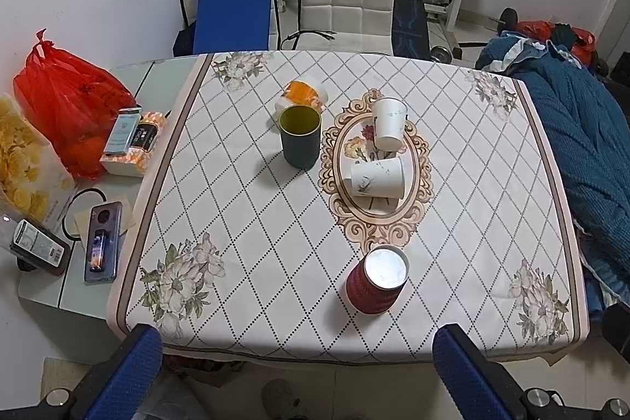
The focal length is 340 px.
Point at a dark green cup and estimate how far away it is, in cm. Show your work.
Position in the image: (297, 122)
Opposite edges: (299, 105), (299, 168)
Apparent size = 168 - 105 = 63 px
Actual size ~ 11.1 cm
Depth = focal length * actual size / apparent size = 340 * 11.1 / 63 = 59.9 cm
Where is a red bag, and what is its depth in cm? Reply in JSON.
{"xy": [70, 100], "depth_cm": 52.8}
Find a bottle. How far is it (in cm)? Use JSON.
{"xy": [30, 243], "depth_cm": 44.5}
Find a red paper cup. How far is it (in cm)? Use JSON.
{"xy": [373, 285], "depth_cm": 40.8}
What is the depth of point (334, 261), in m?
0.533
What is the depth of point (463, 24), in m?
2.028
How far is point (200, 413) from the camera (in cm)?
99.6
